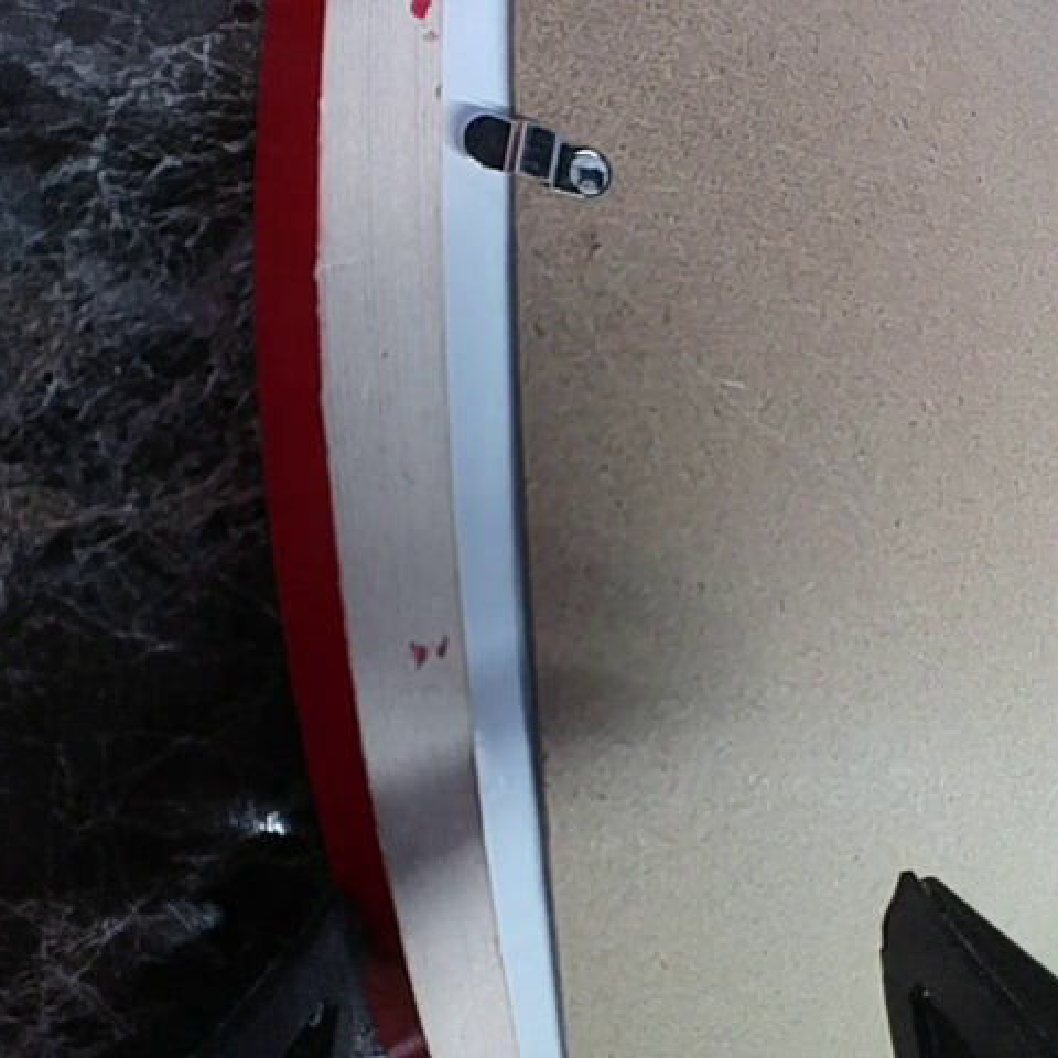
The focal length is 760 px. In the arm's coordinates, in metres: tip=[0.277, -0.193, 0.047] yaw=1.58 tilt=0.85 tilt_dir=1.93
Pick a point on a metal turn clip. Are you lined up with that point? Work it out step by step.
Metal turn clip: at (536, 155)
Spot straight below the gripper: (530, 879)
Offset right in the image ≈ 0.006 m
Offset up in the image ≈ 0.104 m
Image right, in the arm's axes = (cos(yaw), sin(yaw)) = (cos(1.58), sin(1.58)) = (-0.009, 1.000)
Image up, in the arm's axes = (-sin(yaw), cos(yaw)) = (-1.000, -0.009)
Move = offset right * image right + offset up * image up = 0.006 * (-0.009, 1.000) + 0.104 * (-1.000, -0.009) = (-0.104, 0.005) m
Target = tip + move = (0.277, -0.193) + (-0.104, 0.005) = (0.173, -0.188) m
Distance to move = sqrt((-0.104)^2 + 0.005^2) = 0.104 m
Lined up (within 0.02 m)? 0.104 >= 0.02, so no
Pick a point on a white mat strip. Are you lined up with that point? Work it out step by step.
White mat strip: at (492, 571)
Spot straight below the gripper: (530, 879)
Offset right in the image ≈ -0.002 m
Offset up in the image ≈ 0.048 m
Image right, in the arm's axes = (cos(yaw), sin(yaw)) = (cos(1.58), sin(1.58)) = (-0.009, 1.000)
Image up, in the arm's axes = (-sin(yaw), cos(yaw)) = (-1.000, -0.009)
Move = offset right * image right + offset up * image up = -0.002 * (-0.009, 1.000) + 0.048 * (-1.000, -0.009) = (-0.048, -0.002) m
Target = tip + move = (0.277, -0.193) + (-0.048, -0.002) = (0.229, -0.195) m
Distance to move = sqrt((-0.048)^2 + (-0.002)^2) = 0.048 m
Lined up (within 0.02 m)? 0.048 >= 0.02, so no
